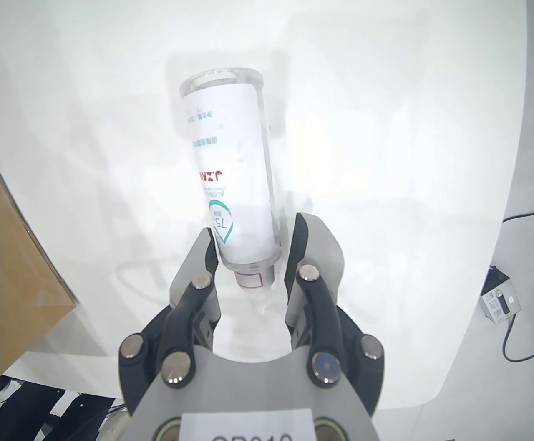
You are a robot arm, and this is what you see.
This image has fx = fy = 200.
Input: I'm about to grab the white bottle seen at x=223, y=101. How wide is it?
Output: 0.036 m
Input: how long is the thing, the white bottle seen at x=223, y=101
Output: 0.119 m
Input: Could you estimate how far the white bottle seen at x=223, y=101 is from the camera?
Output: 0.086 m
